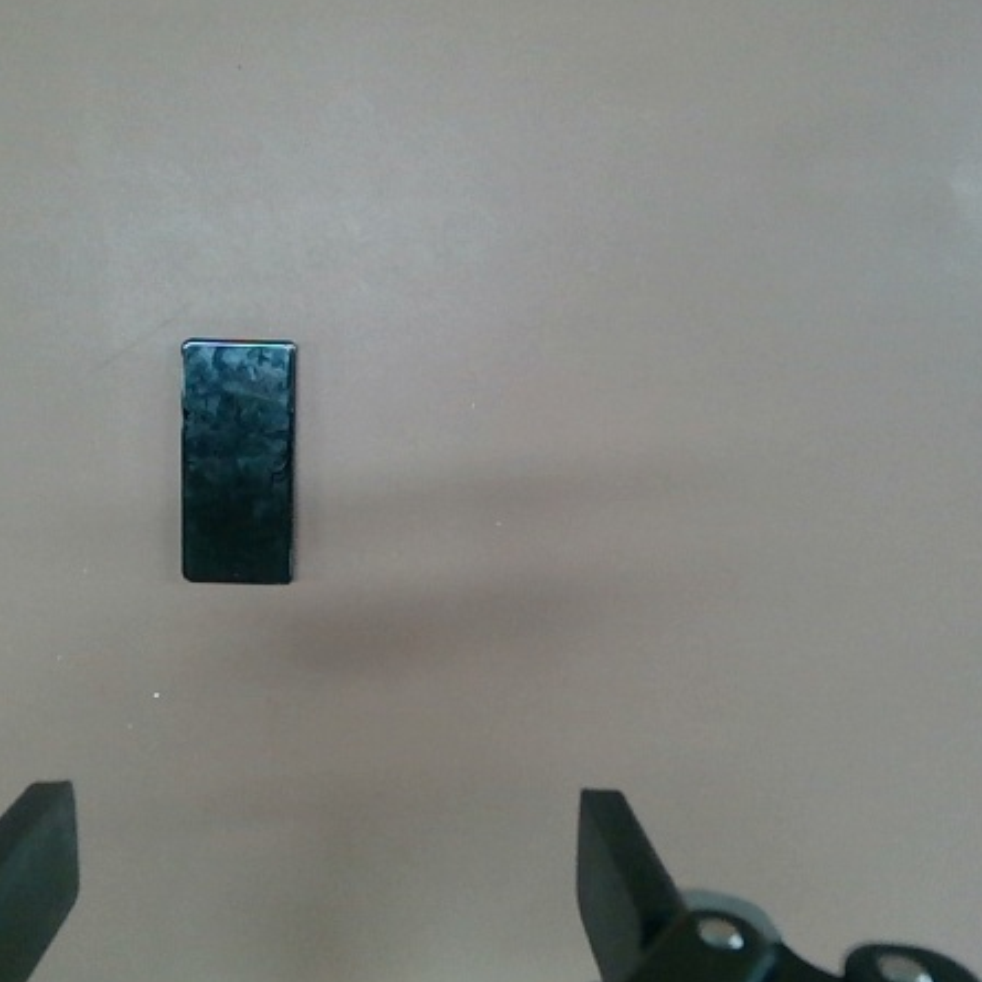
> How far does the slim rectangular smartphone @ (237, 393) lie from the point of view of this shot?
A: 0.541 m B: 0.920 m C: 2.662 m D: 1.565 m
A
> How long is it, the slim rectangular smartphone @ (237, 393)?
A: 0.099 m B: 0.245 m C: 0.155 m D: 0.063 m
C
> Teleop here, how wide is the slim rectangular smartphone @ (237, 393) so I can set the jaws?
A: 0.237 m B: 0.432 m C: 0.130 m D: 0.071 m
D
